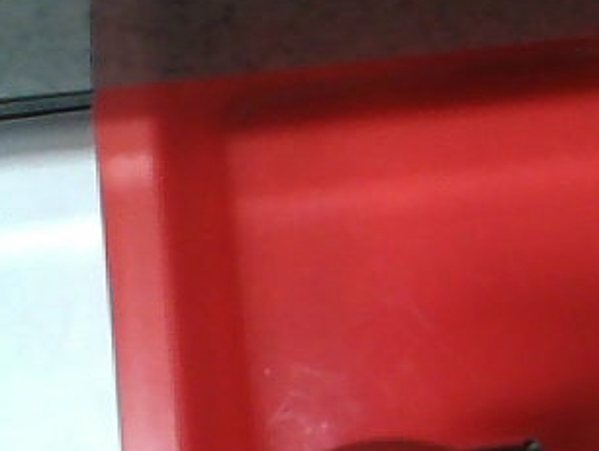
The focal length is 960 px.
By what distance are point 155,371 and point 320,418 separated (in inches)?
1.72

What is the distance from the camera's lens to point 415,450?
0.091 meters

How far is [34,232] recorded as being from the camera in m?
0.238

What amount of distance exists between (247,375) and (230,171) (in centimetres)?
4.9

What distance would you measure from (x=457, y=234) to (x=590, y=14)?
0.070m

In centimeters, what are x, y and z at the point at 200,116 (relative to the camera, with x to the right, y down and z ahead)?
(-2.2, -2.4, 22.4)

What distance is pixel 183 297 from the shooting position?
205mm

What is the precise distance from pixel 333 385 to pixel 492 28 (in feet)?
0.297

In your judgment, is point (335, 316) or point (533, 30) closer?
point (533, 30)

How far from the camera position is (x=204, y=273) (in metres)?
0.215

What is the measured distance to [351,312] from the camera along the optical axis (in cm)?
22.6

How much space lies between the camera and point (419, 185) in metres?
0.231

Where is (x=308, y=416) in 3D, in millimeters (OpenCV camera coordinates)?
(2, 44, 220)

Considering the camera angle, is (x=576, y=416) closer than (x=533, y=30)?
No

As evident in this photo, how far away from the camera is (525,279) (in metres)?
0.225

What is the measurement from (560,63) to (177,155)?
0.309 feet

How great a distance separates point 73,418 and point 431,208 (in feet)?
0.319

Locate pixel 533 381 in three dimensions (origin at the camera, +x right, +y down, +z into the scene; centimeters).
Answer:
(5.4, 3.6, 21.9)

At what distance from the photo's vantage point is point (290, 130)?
23.6 centimetres

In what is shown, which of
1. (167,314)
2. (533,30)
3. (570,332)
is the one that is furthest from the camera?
(570,332)

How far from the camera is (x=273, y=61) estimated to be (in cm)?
18.0

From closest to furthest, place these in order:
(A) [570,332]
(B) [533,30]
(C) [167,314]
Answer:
(B) [533,30] < (C) [167,314] < (A) [570,332]

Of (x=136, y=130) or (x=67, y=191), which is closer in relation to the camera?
(x=136, y=130)
